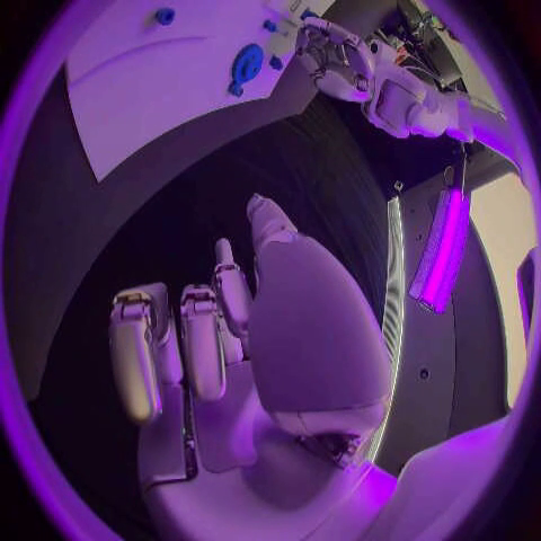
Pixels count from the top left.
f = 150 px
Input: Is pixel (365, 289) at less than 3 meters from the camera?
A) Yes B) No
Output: A)
